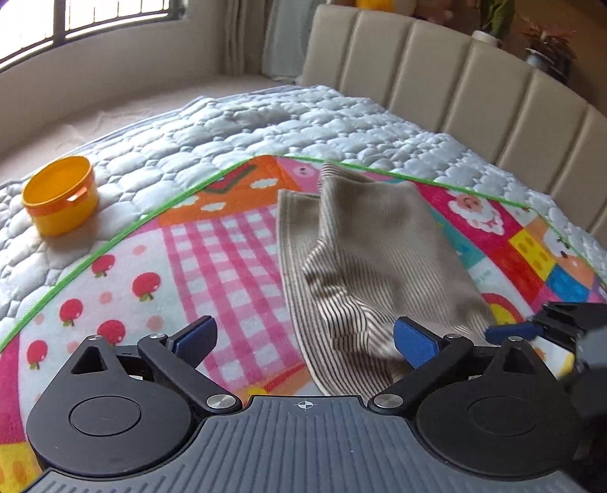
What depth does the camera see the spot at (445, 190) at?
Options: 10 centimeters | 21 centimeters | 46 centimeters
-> 46 centimeters
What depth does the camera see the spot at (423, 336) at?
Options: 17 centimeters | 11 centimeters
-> 11 centimeters
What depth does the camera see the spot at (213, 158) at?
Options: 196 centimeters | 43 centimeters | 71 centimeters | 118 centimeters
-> 43 centimeters
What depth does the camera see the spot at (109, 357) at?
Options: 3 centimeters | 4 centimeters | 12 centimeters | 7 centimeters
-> 7 centimeters
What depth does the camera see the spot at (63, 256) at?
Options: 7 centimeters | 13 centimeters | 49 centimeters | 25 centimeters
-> 25 centimeters
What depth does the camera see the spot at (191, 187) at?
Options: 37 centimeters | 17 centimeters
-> 37 centimeters
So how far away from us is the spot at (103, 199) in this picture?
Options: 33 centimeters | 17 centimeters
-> 33 centimeters
